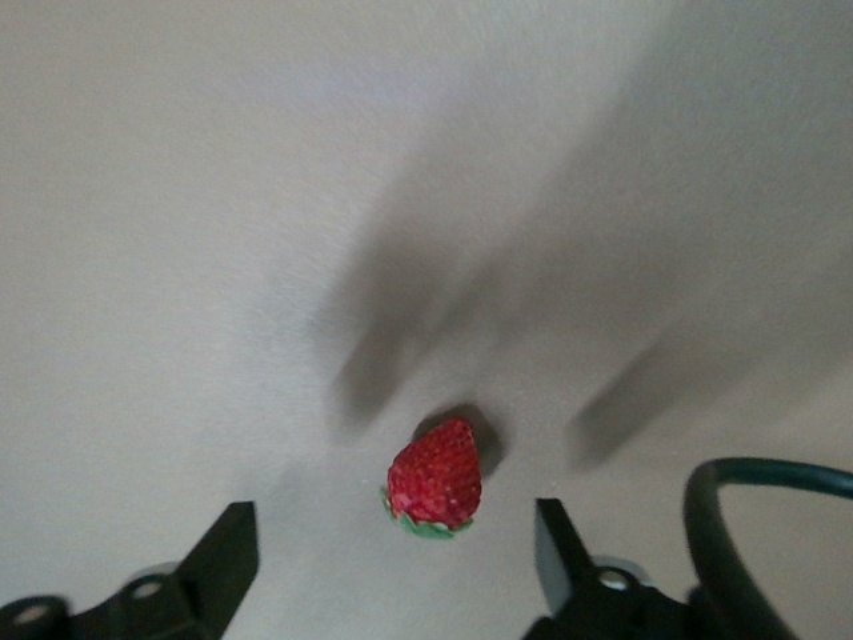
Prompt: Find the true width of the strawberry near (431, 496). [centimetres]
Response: About 2.9 cm across.

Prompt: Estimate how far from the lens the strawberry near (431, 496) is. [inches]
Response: The depth is 6.1 in.

